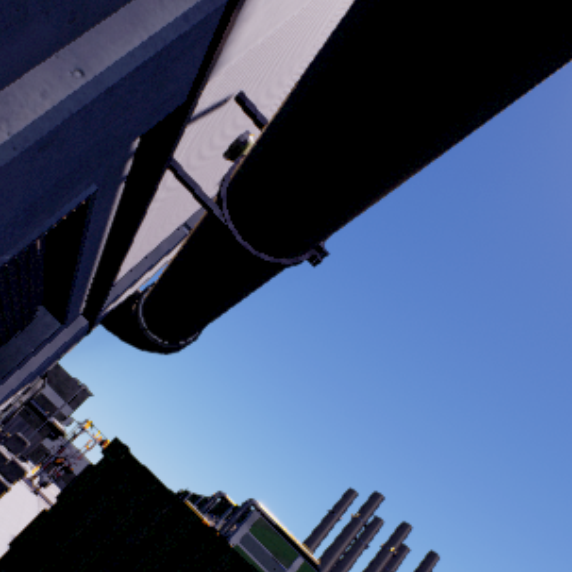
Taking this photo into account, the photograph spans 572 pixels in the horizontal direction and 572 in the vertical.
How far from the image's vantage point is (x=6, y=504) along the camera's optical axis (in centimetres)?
2744

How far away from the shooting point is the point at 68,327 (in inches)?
394

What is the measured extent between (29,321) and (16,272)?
2922 mm

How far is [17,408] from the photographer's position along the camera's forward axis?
42.7m

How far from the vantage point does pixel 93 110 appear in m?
2.82

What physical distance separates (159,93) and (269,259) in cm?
249

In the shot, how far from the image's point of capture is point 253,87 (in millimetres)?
6475

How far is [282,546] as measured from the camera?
69211 millimetres

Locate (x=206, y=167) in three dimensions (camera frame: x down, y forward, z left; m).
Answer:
(-1.45, 8.11, 1.06)

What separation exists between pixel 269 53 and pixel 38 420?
65161 millimetres

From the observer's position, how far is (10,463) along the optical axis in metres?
27.8

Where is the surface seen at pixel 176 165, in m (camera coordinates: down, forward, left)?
(-1.03, 5.62, 1.01)

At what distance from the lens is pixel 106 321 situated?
11.6m

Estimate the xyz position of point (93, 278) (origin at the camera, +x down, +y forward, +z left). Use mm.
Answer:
(-39, 8061, 2599)

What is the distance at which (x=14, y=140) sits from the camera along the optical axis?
2.50 m
